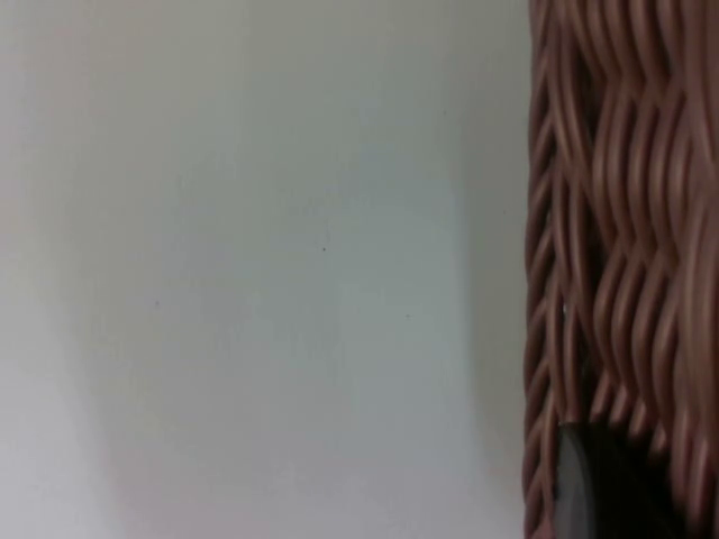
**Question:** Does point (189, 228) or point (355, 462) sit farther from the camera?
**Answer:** point (355, 462)

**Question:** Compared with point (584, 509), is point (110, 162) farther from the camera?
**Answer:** yes

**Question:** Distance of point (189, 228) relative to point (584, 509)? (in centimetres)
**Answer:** approximately 16.6 centimeters

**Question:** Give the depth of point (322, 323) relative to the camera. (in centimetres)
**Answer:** approximately 25.8 centimeters

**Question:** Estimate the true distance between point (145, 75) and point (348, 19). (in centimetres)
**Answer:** approximately 7.4 centimeters

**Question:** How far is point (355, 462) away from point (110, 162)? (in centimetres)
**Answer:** approximately 14.3 centimeters

